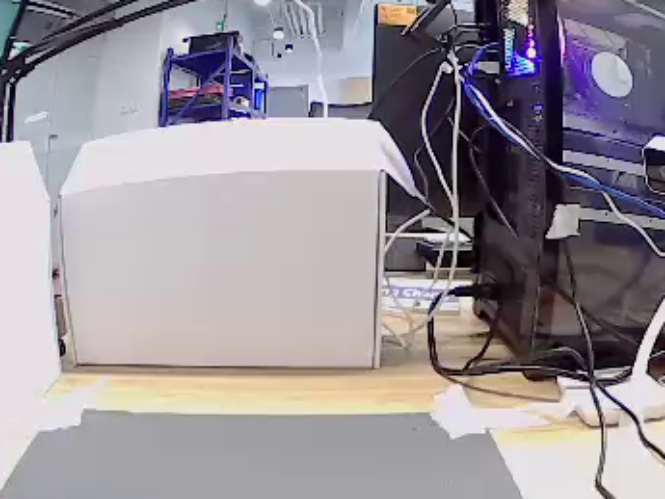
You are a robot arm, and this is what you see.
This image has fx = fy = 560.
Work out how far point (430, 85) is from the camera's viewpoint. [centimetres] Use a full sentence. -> Point (430, 85) has a depth from the camera of 60.9 cm.
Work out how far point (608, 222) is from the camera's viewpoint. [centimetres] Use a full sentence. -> Point (608, 222) has a depth from the camera of 46.0 cm.
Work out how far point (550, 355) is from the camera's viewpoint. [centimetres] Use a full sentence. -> Point (550, 355) has a depth from the camera of 48.4 cm.
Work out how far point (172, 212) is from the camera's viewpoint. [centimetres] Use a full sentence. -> Point (172, 212) has a depth from the camera of 48.1 cm.
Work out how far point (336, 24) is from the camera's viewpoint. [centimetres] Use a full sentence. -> Point (336, 24) has a depth from the camera of 496.1 cm.
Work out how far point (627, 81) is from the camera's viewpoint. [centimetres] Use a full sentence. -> Point (627, 81) has a depth from the camera of 43.0 cm.
